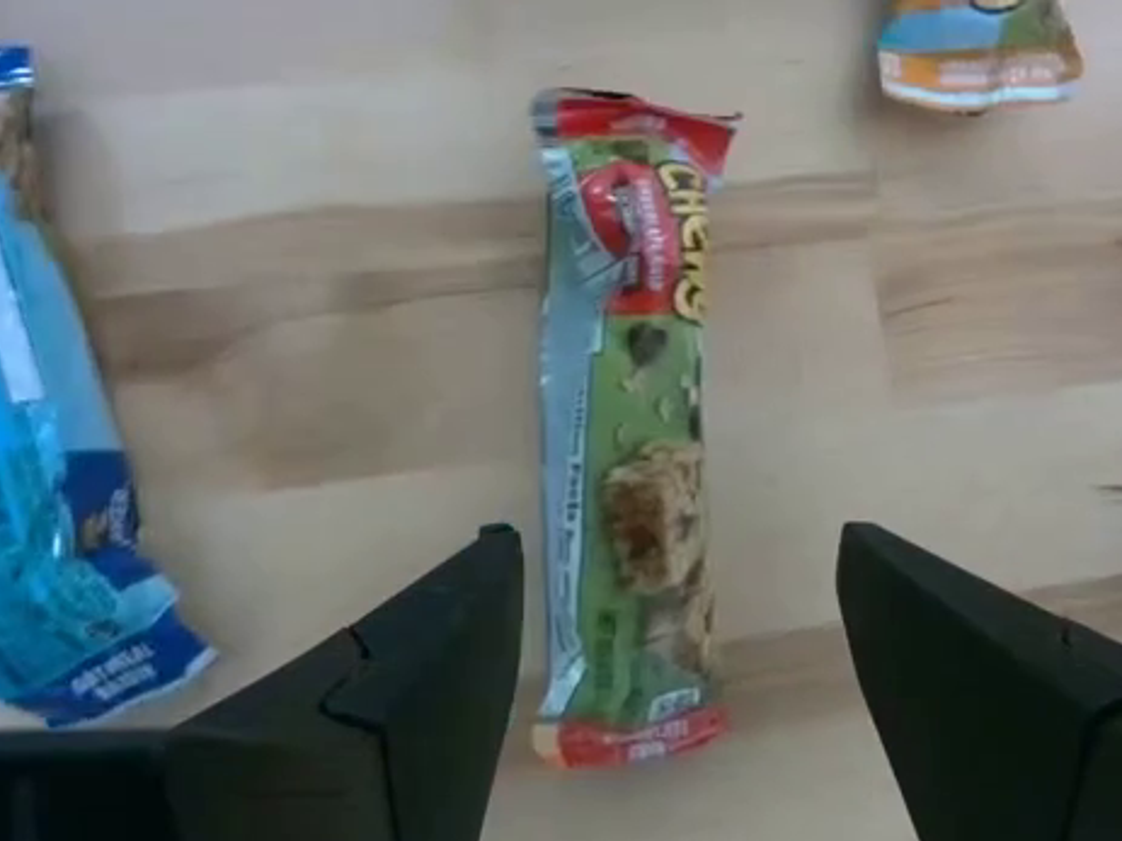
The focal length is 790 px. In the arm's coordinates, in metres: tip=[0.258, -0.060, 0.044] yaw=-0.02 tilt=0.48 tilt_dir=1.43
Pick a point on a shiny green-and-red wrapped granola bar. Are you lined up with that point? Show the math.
Shiny green-and-red wrapped granola bar: at (636, 534)
Where the gripper would land: (669, 556)
Gap right in the picture ≈ -0.006 m
Gap up in the picture ≈ 0.004 m
Picture right, in the arm's axes = (cos(yaw), sin(yaw)) = (cos(-0.02), sin(-0.02)) = (1.000, -0.020)
Picture up, in the arm's axes = (-sin(yaw), cos(yaw)) = (0.020, 1.000)
Move = gap right × picture right + gap up × picture up = -0.006 × (1.000, -0.020) + 0.004 × (0.020, 1.000) = (-0.006, 0.004) m
Goal = tip + move = (0.258, -0.060) + (-0.006, 0.004) = (0.252, -0.056) m
Length of the move = √((-0.006)² + 0.004²) = 0.007 m
Lined up (within 0.02 m)? 0.007 < 0.02, so yes
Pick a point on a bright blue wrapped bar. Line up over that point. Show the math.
Bright blue wrapped bar: at (6, 388)
Where the gripper would land: (669, 556)
Gap right in the picture ≈ -0.119 m
Gap up in the picture ≈ 0.029 m
Picture right, in the arm's axes = (cos(yaw), sin(yaw)) = (cos(-0.02), sin(-0.02)) = (1.000, -0.020)
Picture up, in the arm's axes = (-sin(yaw), cos(yaw)) = (0.020, 1.000)
Move = gap right × picture right + gap up × picture up = -0.119 × (1.000, -0.020) + 0.029 × (0.020, 1.000) = (-0.118, 0.031) m
Goal = tip + move = (0.258, -0.060) + (-0.118, 0.031) = (0.140, -0.029) m
Length of the move = √((-0.118)² + 0.031²) = 0.122 m
Lined up to begin with (within 0.02 m)? 0.122 ≥ 0.02, so no
